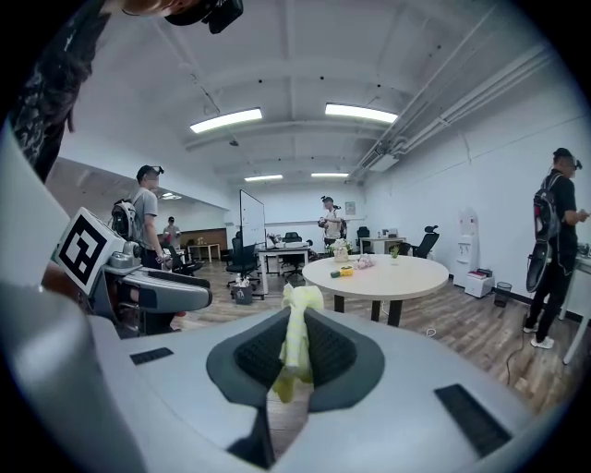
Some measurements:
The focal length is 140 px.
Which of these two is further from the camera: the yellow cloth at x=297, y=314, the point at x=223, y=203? The point at x=223, y=203.
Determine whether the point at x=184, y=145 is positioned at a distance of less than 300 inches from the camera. Yes.
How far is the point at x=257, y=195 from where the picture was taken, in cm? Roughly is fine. About 547 centimetres.
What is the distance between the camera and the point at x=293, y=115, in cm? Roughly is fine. About 252 centimetres.
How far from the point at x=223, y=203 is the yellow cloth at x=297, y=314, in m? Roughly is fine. About 6.16 metres.
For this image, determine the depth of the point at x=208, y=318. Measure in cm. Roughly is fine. About 151 centimetres.
